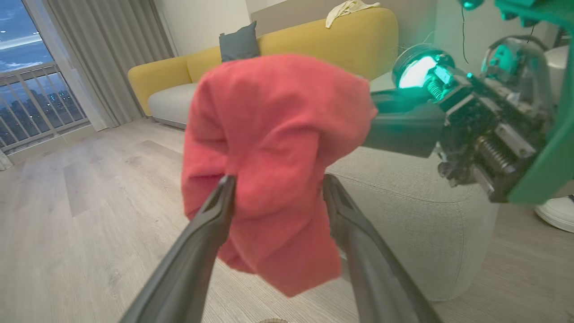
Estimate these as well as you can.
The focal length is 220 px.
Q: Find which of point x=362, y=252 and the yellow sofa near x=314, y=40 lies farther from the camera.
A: yellow sofa near x=314, y=40
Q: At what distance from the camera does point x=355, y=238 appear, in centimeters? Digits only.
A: 7
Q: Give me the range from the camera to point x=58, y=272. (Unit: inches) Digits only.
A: 31
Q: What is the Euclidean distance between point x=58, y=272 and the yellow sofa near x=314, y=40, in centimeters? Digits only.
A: 176
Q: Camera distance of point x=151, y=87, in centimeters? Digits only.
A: 249
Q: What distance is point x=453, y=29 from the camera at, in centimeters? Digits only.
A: 132
